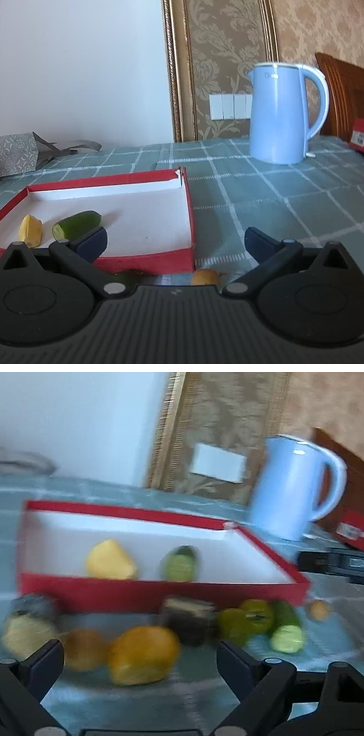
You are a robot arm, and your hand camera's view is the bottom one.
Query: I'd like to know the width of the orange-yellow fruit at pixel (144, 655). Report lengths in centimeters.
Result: Looks like 4.7 cm.
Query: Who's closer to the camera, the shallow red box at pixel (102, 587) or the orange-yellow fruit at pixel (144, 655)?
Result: The orange-yellow fruit is closer to the camera.
